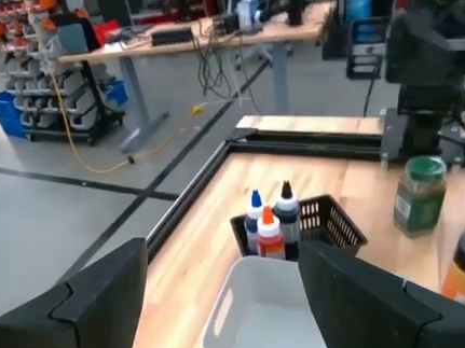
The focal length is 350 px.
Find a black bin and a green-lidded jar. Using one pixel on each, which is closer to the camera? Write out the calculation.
Black bin: pixel (326, 225), depth ≈ 53.0 cm
Green-lidded jar: pixel (420, 197), depth ≈ 45.1 cm
Depths: 45.1 < 53.0
Closer to the camera: green-lidded jar
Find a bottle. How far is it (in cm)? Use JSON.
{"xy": [271, 240], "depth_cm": 43.3}
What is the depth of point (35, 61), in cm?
276.2
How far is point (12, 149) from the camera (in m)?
3.296
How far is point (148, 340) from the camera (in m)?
0.441
